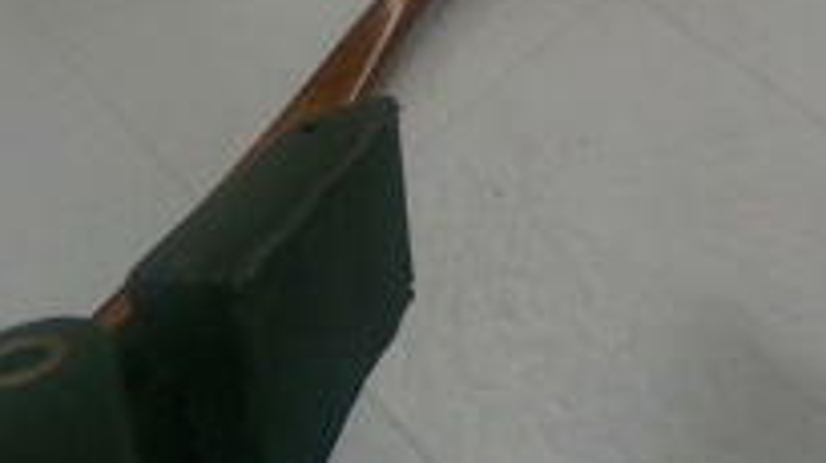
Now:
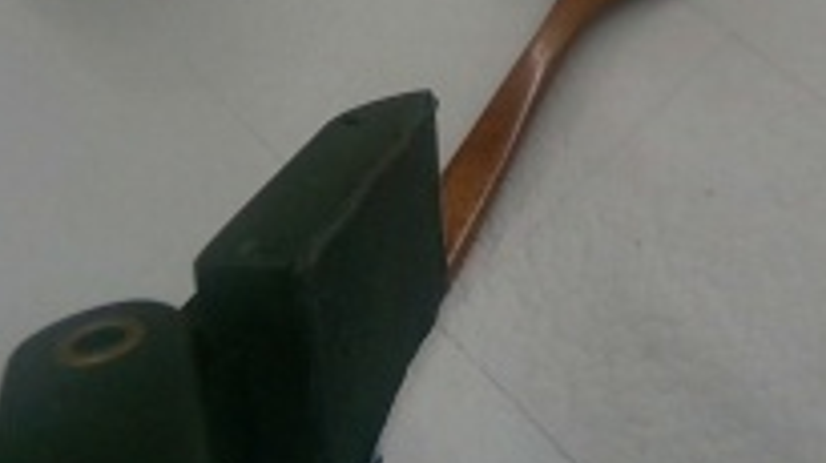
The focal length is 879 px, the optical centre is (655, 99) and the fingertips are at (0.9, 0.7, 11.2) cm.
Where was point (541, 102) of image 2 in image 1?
[400, 41]
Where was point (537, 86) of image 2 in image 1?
[396, 24]
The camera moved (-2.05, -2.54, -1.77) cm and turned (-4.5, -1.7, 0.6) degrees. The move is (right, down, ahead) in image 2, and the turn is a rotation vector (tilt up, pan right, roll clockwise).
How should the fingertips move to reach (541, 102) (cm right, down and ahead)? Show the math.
Same point in image 1: (400, 41)
Lens distortion: small
Corrected for the turn = (400, 41) rotated by (4.5, 1.7, -0.6) degrees = (425, -26)
Shift in y = -26 - 102 = -128 px
Pixels from centre = -26 - 99 = -125 px
Depth = (focal length * move down - pixels from centre * move ahead) / shift = (879 * (-2.54) - (-125) * (-1.77)) / (-128) = (-2232.66 - 221.25) / (-128) = -2453.91 / (-128) = 19.2 cm
Right of the camera = (x - centre x) * depth / focal length = (541 - 655) * 19.2 / 879 = -2.5 cm
Down from the camera = (y - centre y) * depth / focal length = (102 - 99) * 19.2 / 879 = 0.1 cm
From the fingertips = (right, down, depth) - fingertips = (-2.5, 0.1, 19.2) - (0.9, 0.7, 11.2) = (-3.4, -0.6, 8.0) cm
If I closed now, would that point be between the fingertips? no
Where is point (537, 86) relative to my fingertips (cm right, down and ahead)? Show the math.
Same point in image 1: (396, 24)
Lens distortion: small
Corrected for the turn = (396, 24) rotated by (4.5, 1.7, -0.6) degrees = (421, -43)
Shift in y = -43 - 86 = -129 px
Pixels from centre = -43 - 99 = -142 px
Depth = (focal length * move down - pixels from centre * move ahead) / shift = (879 * (-2.54) - (-142) * (-1.77)) / (-129) = (-2232.66 - 251.34) / (-129) = -2484 / (-129) = 19.3 cm
Right of the camera = (x - centre x) * depth / focal length = (537 - 655) * 19.3 / 879 = -2.6 cm
Down from the camera = (y - centre y) * depth / focal length = (86 - 99) * 19.3 / 879 = -0.3 cm
From the fingertips = (right, down, depth) - fingertips = (-2.6, -0.3, 19.3) - (0.9, 0.7, 11.2) = (-3.5, -1.0, 8.1) cm
If I closed now, would that point be between the fingertips? no
